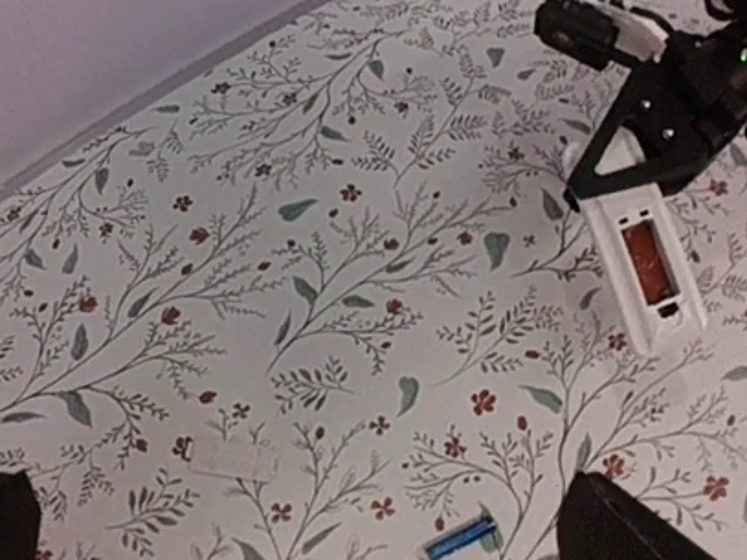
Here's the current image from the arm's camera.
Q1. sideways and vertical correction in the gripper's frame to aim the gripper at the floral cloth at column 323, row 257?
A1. Right 2.0 cm, down 15.1 cm.

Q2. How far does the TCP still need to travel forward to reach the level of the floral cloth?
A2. 34.6 cm.

